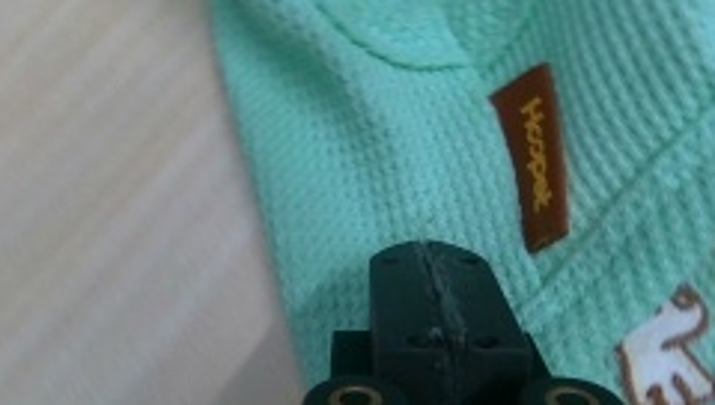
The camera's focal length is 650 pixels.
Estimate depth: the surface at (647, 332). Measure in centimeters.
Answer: I'd estimate 11.2 cm.
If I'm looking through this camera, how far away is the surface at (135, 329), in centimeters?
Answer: It's about 11.2 cm away.
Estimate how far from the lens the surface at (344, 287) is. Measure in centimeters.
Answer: Approximately 9.8 cm.
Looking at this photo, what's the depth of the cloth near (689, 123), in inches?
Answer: Its depth is about 4.5 in.
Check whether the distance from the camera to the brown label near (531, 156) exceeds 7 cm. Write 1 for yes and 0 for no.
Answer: 1
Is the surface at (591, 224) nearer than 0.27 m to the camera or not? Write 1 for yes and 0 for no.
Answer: 1
